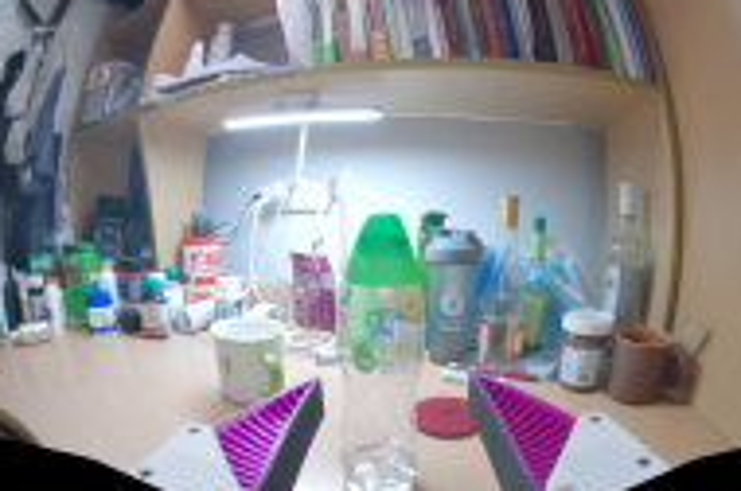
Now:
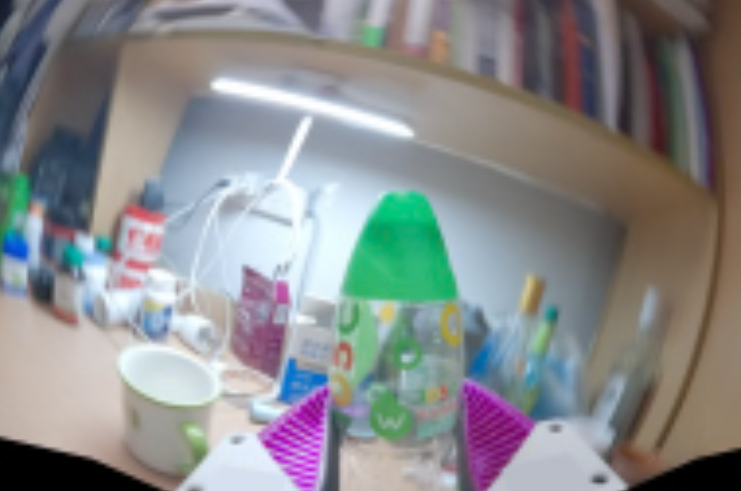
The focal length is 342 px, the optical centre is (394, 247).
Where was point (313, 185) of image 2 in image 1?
[329, 175]
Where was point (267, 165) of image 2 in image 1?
[286, 171]
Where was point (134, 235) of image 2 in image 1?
[196, 258]
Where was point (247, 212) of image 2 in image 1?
[280, 213]
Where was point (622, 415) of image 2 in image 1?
[625, 301]
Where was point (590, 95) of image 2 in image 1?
[511, 39]
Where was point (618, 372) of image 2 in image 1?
[610, 264]
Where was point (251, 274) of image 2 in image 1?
[297, 258]
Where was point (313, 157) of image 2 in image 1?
[323, 153]
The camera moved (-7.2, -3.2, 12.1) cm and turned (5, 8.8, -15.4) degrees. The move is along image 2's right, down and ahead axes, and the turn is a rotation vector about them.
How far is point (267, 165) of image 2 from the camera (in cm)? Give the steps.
Same point in image 1: (286, 171)
Lens distortion: too large to triangulate
Estimated depth ≈ 71.1 cm
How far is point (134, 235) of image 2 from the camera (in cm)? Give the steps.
Same point in image 1: (196, 258)
Lens distortion: too large to triangulate
Estimated depth ≈ 48.2 cm
